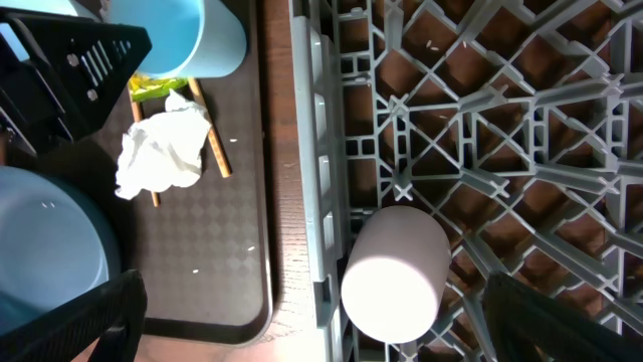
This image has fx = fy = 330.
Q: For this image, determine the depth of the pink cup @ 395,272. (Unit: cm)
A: 18.5 centimeters.
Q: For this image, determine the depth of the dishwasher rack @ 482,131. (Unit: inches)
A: 9.8 inches.
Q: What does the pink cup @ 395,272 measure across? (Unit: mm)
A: 59 millimeters.
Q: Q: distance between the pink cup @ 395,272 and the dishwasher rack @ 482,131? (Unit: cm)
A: 13.8 centimeters.
